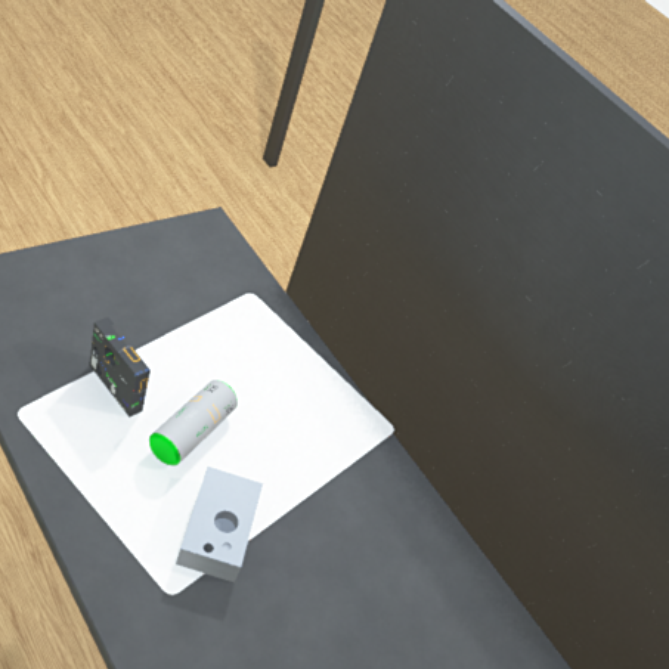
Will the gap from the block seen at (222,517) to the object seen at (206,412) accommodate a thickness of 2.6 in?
no
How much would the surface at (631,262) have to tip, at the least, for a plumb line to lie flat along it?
around 0°
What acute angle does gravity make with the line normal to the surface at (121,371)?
around 88°
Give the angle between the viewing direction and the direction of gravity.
around 45°
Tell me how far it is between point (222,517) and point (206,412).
around 5.7 in
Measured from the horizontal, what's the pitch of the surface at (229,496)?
around 0°
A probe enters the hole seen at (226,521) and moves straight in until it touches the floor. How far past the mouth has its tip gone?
around 0.8 in
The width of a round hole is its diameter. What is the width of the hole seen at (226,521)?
around 1.2 in
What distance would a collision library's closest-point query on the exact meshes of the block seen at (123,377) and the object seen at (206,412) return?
around 1.7 in
